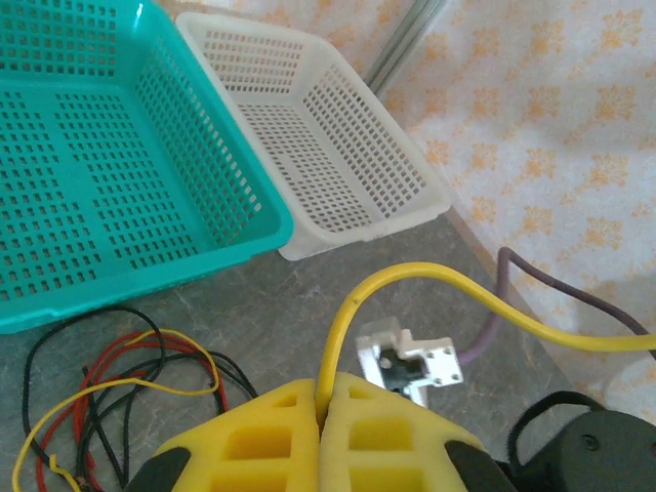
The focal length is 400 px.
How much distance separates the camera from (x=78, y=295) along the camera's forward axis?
243 mm

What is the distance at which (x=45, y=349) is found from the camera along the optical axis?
31.0 centimetres

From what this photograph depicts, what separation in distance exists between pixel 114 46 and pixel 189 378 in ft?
1.27

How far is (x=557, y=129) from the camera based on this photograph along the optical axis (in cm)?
62.3

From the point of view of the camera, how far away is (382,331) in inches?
8.94

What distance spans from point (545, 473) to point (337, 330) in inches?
5.60

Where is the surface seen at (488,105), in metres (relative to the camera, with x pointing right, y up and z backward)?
(0.284, 0.244, -0.688)

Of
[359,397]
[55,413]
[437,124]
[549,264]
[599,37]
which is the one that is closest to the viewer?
[359,397]

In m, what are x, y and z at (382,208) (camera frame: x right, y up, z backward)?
(0.089, 0.057, -0.598)

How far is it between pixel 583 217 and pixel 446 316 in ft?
0.91

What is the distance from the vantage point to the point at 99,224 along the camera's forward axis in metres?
0.38

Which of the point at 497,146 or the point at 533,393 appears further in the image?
the point at 497,146

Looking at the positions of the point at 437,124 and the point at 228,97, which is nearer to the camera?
the point at 228,97

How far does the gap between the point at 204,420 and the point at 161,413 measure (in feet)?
0.12

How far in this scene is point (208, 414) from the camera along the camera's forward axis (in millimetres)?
343

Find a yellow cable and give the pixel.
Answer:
(411,271)

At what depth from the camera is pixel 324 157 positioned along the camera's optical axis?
2.050ft

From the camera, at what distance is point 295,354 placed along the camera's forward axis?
1.366ft
